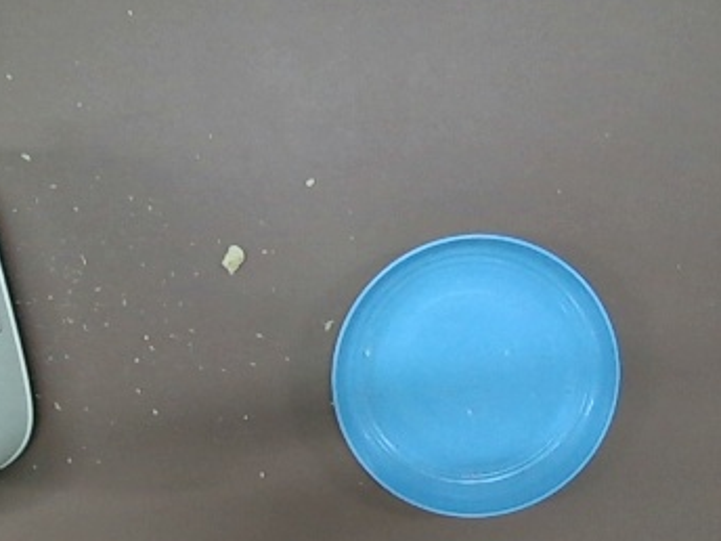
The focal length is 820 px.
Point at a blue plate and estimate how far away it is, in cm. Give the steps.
Pixel: (474, 359)
Endpoints: (334, 376), (619, 376)
Apparent size = 619 − 334 = 285 px
Physical size ≈ 19.7 cm
Depth = focal length × physical size ÷ apparent size = 820 × 19.7 ÷ 285 = 56.7 cm
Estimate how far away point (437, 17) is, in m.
0.548
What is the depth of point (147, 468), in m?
0.588
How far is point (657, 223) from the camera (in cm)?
56.9
